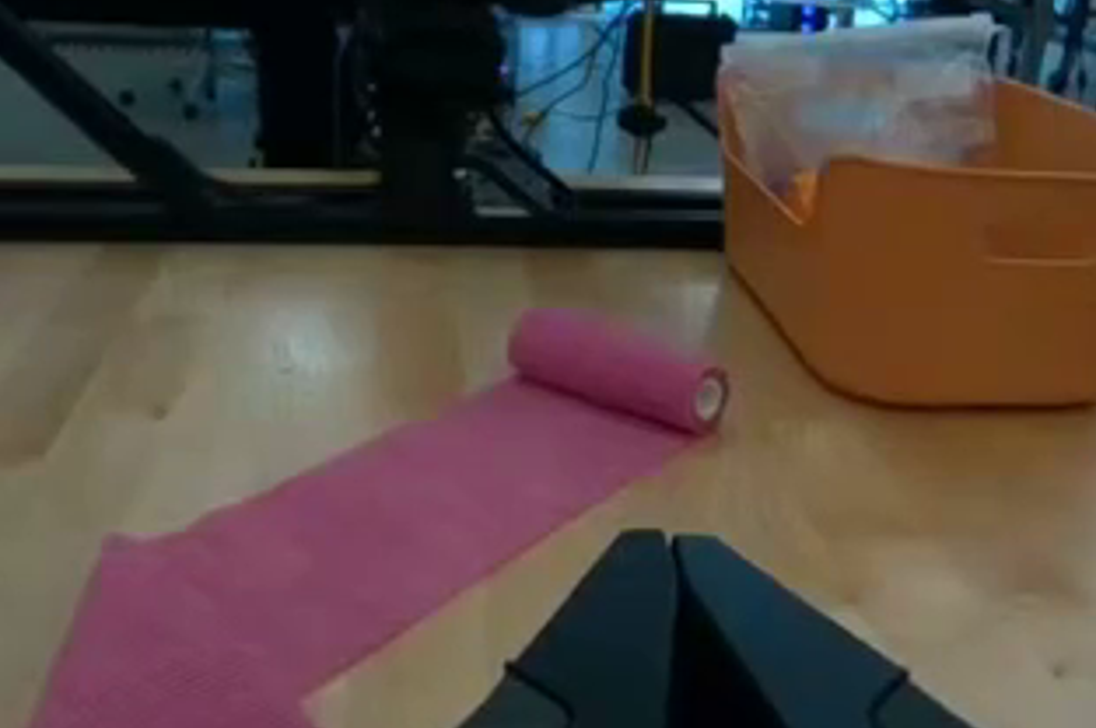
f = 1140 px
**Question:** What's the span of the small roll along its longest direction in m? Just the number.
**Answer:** 0.107

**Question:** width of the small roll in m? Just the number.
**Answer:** 0.038

